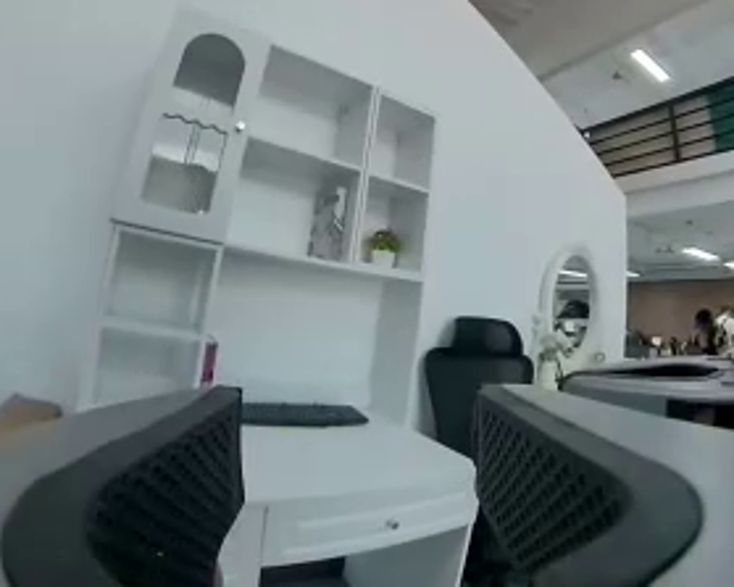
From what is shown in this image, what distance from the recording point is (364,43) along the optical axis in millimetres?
1601

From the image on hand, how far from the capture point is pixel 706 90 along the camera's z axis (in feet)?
12.244

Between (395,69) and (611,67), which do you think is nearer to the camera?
(395,69)

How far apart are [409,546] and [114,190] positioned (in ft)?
5.183

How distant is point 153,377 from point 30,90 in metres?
1.099

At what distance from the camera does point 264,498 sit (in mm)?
798

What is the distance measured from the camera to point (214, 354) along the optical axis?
109.5cm

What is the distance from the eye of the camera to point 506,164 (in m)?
2.051

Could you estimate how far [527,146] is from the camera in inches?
84.39

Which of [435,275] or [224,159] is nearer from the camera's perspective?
[224,159]

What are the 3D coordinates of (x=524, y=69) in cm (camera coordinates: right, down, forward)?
(103.9, -139.3, 215.9)

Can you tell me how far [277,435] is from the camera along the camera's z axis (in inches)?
47.08

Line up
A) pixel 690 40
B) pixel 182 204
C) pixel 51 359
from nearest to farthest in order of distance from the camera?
pixel 182 204 < pixel 51 359 < pixel 690 40

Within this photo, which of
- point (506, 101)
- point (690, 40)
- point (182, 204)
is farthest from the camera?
point (690, 40)

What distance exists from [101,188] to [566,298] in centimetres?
250.2

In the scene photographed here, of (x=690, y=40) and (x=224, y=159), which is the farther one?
(x=690, y=40)

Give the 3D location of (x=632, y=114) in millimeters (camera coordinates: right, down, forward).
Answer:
(3925, -2405, 4710)

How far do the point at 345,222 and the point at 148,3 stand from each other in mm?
1183

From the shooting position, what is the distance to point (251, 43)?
3.416ft

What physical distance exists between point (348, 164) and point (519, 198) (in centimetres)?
124.7

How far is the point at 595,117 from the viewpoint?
19.427 feet

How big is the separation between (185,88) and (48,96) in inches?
20.81

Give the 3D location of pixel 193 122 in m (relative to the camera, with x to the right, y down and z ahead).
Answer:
(-0.502, -0.469, 0.996)
